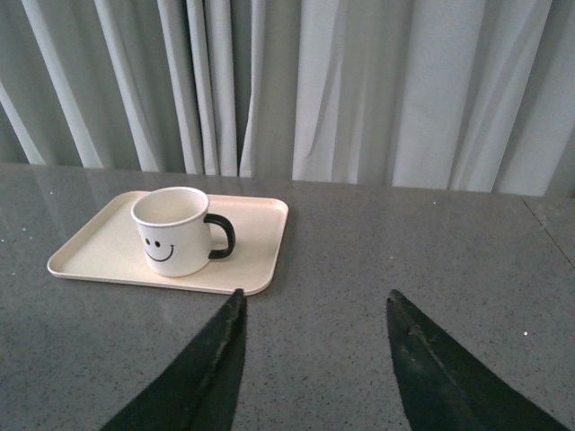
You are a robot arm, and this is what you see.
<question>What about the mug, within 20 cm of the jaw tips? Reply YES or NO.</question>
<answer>NO</answer>
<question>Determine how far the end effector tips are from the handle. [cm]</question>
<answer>around 35.8 cm</answer>
